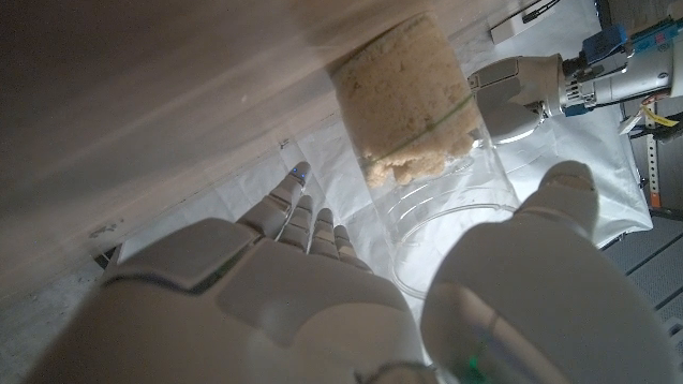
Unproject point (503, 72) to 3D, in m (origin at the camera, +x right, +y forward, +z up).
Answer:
(0.204, 0.301, 0.139)

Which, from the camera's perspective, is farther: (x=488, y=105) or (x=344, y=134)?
(x=344, y=134)

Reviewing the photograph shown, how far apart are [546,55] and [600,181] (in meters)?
0.442

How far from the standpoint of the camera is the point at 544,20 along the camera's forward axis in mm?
748

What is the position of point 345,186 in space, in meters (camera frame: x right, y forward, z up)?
(0.013, 0.692, 0.015)

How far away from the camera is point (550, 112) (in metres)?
0.270

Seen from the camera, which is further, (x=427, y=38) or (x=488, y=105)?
(x=488, y=105)

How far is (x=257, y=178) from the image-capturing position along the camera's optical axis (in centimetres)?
66.7

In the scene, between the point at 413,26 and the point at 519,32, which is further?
the point at 519,32

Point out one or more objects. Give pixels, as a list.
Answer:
- sugar glass (411, 118)

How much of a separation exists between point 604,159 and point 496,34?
1.794ft

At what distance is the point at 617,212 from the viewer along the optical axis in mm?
832

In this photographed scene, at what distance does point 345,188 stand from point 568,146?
74.3 centimetres

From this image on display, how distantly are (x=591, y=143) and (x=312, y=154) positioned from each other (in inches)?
36.17

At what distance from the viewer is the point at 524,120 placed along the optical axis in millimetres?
269

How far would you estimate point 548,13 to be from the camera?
68.6cm

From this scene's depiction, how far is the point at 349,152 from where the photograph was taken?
0.683m

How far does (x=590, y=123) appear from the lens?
777 millimetres
